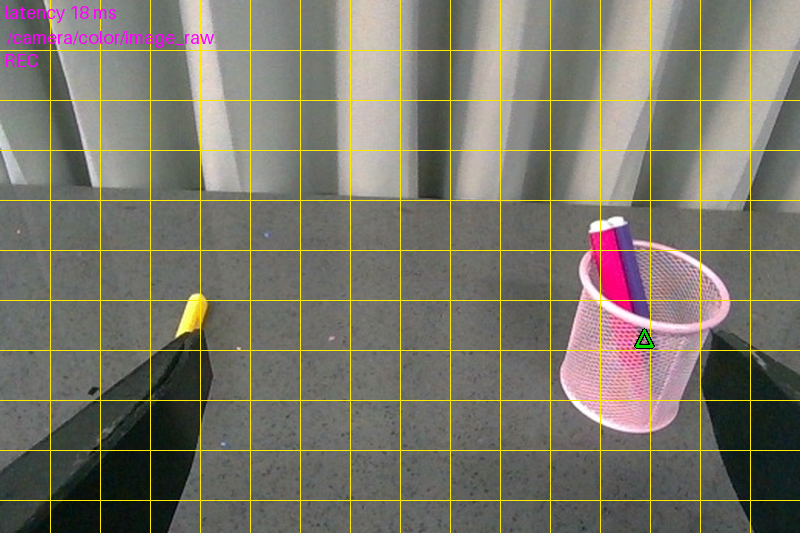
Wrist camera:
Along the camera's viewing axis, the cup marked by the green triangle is three hundred sixty millimetres out.
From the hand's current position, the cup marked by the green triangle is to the right.
